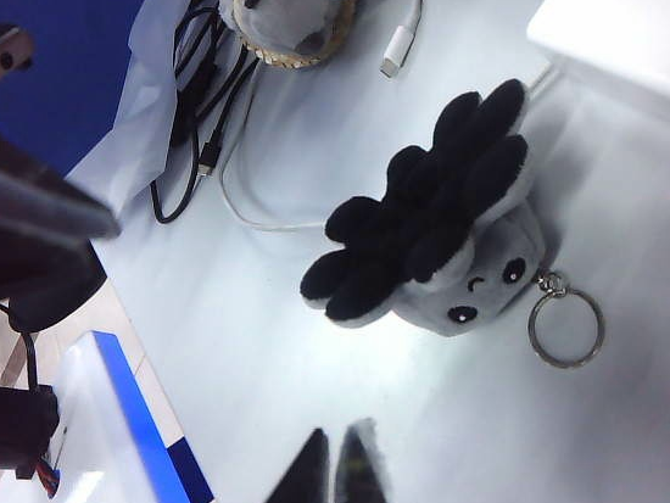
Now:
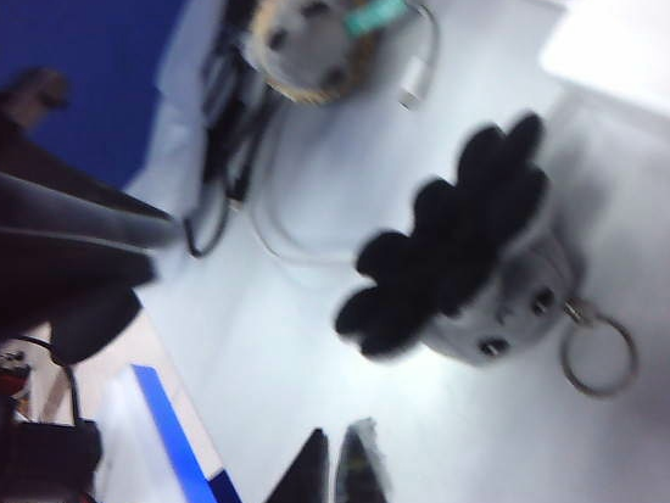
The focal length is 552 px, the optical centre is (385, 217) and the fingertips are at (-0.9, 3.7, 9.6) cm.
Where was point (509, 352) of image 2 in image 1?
[479, 321]
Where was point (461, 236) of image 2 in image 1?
[434, 202]
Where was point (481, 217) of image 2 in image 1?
[455, 183]
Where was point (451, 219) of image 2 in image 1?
[424, 185]
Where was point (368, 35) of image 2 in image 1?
out of view
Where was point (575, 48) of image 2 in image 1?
[562, 16]
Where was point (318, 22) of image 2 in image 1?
out of view
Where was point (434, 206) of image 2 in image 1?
[407, 171]
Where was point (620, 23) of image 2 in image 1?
out of view
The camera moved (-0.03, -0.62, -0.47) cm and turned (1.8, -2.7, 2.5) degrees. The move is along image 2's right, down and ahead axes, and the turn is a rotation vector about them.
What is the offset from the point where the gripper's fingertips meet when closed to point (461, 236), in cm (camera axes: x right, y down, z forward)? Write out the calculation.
Match in image 1: (434, 202)
Lens distortion: small
Corrected for the turn = (434, 202) rotated by (-1.8, 2.7, -2.5) degrees = (460, 217)
Parallax in y = 217 - 236 = -19 px
Pixels from centre = 217 - 217 = 0 px
Depth = (focal length · move down - pixels from centre · move ahead) / parallax = (552 · (-0.62) - 0 · (-0.47)) / (-19) = (-342.24 - 0) / (-19) = -342.24 / (-19) = 18.0 cm
Right of the camera = (x - centre x) · depth / focal length = (461 - 385) · 18.0 / 552 = 2.5 cm
Down from the camera = (y - centre y) · depth / focal length = (236 - 217) · 18.0 / 552 = 0.6 cm
Offset = (right, down, depth) - fingertips = (2.5, 0.6, 18.0) - (-0.9, 3.7, 9.6) = (3.4, -3.1, 8.4) cm
Between the fingers? no
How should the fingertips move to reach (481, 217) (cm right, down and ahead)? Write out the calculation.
Match in image 1: (455, 183)
Lens distortion: small
Corrected for the turn = (455, 183) rotated by (-1.8, 2.7, -2.5) degrees = (480, 197)
Parallax in y = 197 - 217 = -20 px
Pixels from centre = 197 - 217 = -20 px
Depth = (focal length · move down - pixels from centre · move ahead) / parallax = (552 · (-0.62) - (-20) · (-0.47)) / (-20) = (-342.24 - 9.4) / (-20) = -351.64 / (-20) = 17.6 cm
Right of the camera = (x - centre x) · depth / focal length = (481 - 385) · 17.6 / 552 = 3.1 cm
Down from the camera = (y - centre y) · depth / focal length = (217 - 217) · 17.6 / 552 = 0.0 cm
Offset = (right, down, depth) - fingertips = (3.1, 0.0, 17.6) - (-0.9, 3.7, 9.6) = (4.0, -3.7, 8.0) cm
Between the fingers? no
